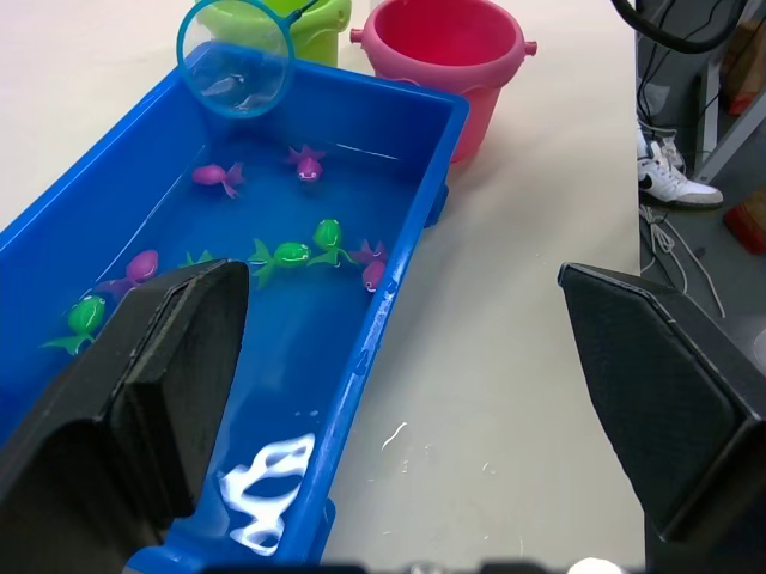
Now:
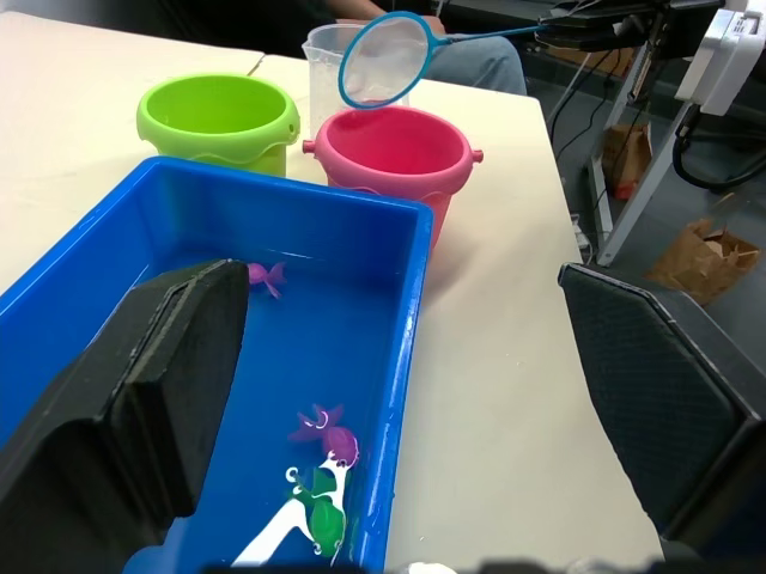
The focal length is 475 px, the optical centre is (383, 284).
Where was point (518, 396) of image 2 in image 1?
[537, 296]
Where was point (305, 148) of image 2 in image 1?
[353, 38]
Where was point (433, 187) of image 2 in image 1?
[476, 80]
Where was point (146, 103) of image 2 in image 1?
out of view
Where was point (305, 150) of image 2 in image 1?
[353, 39]
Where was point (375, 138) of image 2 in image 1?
[428, 27]
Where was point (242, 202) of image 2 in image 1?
[288, 90]
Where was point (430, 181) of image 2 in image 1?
[473, 73]
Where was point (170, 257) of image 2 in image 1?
[224, 142]
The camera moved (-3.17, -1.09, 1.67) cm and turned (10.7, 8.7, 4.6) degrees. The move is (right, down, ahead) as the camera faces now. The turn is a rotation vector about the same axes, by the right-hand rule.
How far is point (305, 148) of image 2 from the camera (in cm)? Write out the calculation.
In image 1: (353, 38)
Lens distortion: small
Without the rotation = (353, 38) rotated by (-10.7, -8.7, -4.6) degrees = (269, 143)
Disparity in x = 269 − 305 = -36 px
Pixels from centre = 269 − 383 = -114 px
Depth = (focal length × move right − pixels from centre × move ahead) / disparity = (475 × (-3.17) − (-114) × 1.67) / (-36) = (-1505.75 − (-190.38)) / (-36) = -1315.37 / (-36) = 36.5 cm
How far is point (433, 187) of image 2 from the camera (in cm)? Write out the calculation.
In image 1: (476, 80)
Lens distortion: small
Without the rotation = (476, 80) rotated by (-10.7, -8.7, -4.6) degrees = (387, 177)
Disparity in x = 387 − 433 = -46 px
Pixels from centre = 387 − 383 = 4 px
Depth = (focal length × move right − pixels from centre × move ahead) / disparity = (475 × (-3.17) − 4 × 1.67) / (-46) = (-1505.75 − 6.68) / (-46) = -1512.43 / (-46) = 32.9 cm
